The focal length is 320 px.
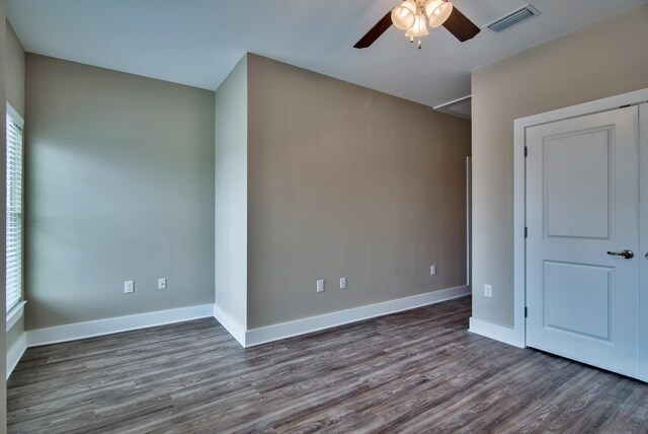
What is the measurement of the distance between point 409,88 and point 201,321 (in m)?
3.77

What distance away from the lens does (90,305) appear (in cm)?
335

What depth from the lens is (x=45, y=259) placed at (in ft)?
10.3

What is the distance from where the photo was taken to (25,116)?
10.0 feet

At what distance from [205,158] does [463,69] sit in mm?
3127

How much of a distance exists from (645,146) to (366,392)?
9.07ft

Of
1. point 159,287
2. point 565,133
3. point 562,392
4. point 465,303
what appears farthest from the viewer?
point 465,303

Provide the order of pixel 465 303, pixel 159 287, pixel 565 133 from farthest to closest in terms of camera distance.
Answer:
1. pixel 465 303
2. pixel 159 287
3. pixel 565 133

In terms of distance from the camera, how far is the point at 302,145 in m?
3.47

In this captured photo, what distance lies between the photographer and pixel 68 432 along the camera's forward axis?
6.27 ft

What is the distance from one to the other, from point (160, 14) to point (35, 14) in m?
0.97

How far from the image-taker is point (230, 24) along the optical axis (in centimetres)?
267

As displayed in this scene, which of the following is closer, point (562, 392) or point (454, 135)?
point (562, 392)

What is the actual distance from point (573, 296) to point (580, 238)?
0.50m

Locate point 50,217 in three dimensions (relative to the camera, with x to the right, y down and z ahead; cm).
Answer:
(-267, 0, 316)

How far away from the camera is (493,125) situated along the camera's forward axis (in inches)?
131

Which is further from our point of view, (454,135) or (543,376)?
(454,135)

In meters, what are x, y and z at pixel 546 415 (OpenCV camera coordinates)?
(1.42, 1.27, 2.07)

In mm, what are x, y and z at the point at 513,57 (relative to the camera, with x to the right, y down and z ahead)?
(1856, -1559, 3164)

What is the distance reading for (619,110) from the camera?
8.32ft

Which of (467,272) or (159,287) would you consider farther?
(467,272)

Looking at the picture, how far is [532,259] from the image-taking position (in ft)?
10.0

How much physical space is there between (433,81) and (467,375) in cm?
310
